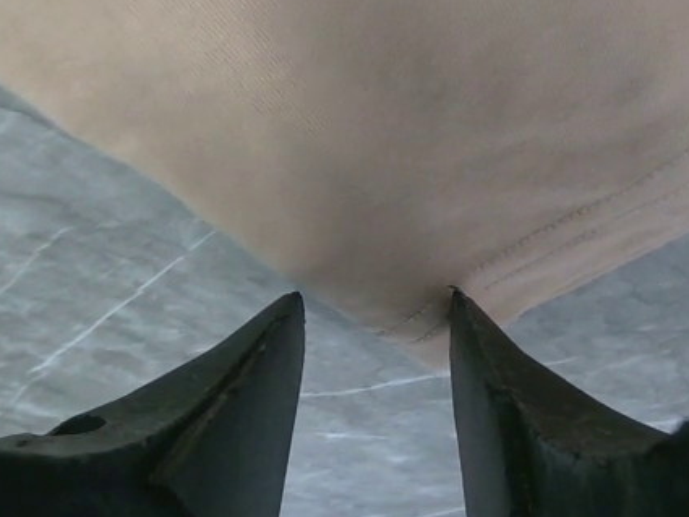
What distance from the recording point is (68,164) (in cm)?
12.3

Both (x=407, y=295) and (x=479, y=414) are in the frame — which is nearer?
(x=479, y=414)

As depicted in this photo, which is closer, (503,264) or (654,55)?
(654,55)

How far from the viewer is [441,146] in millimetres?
120

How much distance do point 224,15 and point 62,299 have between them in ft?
0.289

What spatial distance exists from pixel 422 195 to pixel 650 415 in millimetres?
142

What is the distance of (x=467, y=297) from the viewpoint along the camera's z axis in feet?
0.497

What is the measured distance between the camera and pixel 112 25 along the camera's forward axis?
0.330 ft

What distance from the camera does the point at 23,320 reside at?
0.534 feet

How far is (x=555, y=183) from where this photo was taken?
128 mm

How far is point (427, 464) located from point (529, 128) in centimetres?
16.1

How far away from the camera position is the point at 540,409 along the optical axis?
8.1 cm

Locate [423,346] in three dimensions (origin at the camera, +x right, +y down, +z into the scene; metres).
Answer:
(0.022, 0.024, 0.176)

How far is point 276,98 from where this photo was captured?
0.366ft

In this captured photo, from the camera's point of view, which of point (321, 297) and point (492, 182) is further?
point (321, 297)

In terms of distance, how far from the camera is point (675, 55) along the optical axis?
0.104 meters

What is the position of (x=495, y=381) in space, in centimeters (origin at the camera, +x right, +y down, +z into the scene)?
(2.2, 1.8, 9.2)

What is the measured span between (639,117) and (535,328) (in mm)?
71

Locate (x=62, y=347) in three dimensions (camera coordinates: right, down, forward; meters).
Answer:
(-0.073, 0.023, 0.173)

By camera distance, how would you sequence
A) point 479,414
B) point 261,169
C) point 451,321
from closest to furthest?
point 479,414, point 261,169, point 451,321

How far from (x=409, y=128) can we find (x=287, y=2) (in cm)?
3.2

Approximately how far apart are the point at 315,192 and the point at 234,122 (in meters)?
0.023

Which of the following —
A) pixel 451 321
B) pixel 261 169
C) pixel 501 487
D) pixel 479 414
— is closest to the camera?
pixel 501 487
